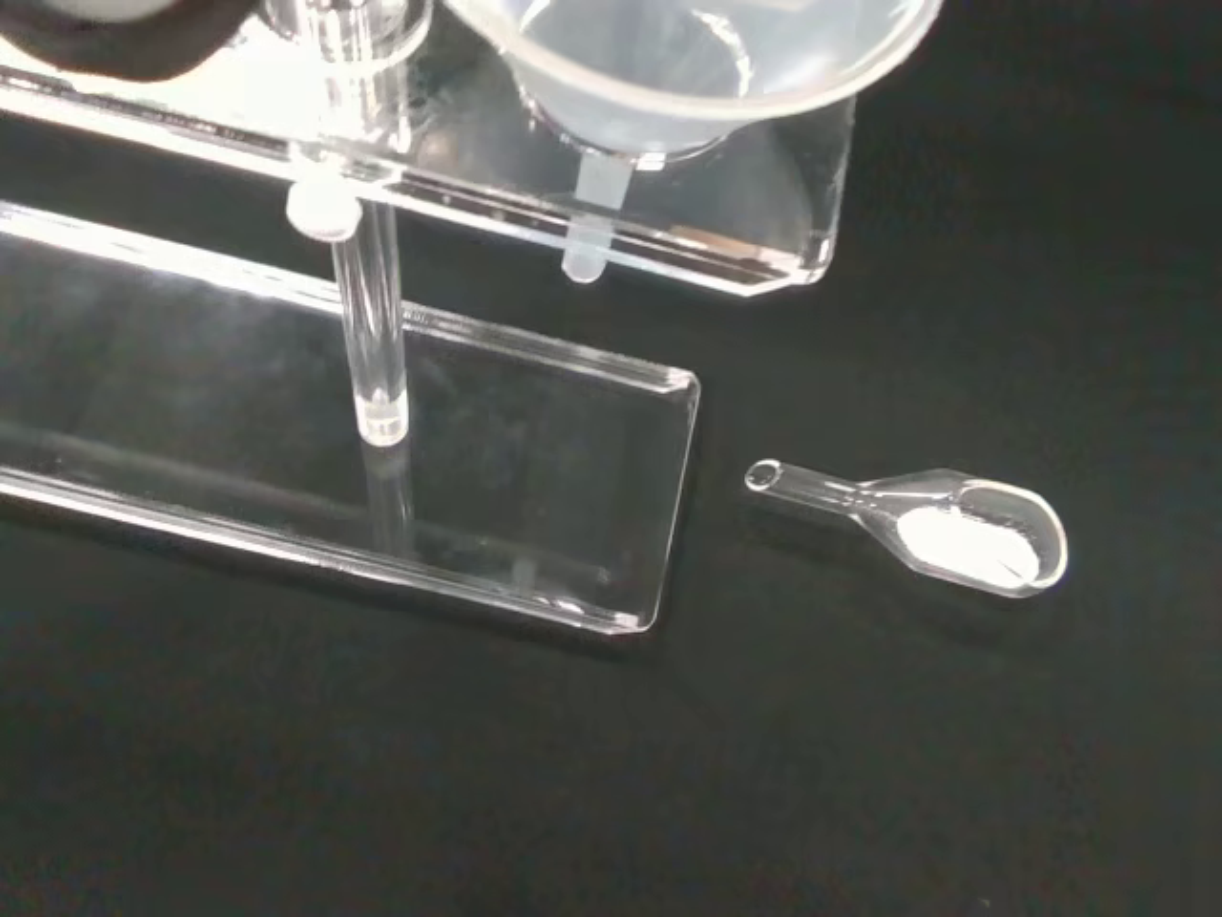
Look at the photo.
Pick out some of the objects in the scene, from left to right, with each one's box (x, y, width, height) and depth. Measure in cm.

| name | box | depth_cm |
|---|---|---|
| black round object | [0, 0, 258, 82] | 19.6 |
| clear acrylic rack | [0, 0, 853, 634] | 37.9 |
| white plastic funnel | [447, 0, 494, 157] | 20.6 |
| glass scoop | [745, 460, 322, 138] | 38.5 |
| white powder | [897, 506, 144, 82] | 38.5 |

